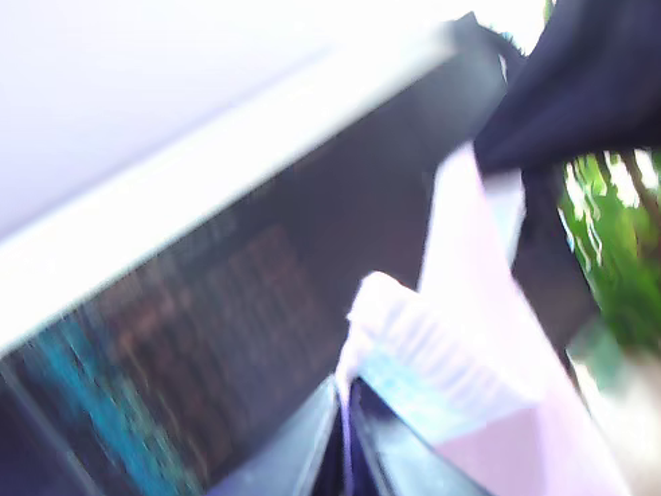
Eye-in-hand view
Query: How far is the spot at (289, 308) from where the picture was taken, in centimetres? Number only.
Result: 39.5
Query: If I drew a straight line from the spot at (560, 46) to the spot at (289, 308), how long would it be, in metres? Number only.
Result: 0.257
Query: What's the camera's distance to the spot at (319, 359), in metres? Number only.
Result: 0.404
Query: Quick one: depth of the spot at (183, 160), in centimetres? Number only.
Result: 39.2
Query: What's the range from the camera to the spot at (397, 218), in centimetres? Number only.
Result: 45.0
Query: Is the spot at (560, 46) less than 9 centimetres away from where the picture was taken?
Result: No
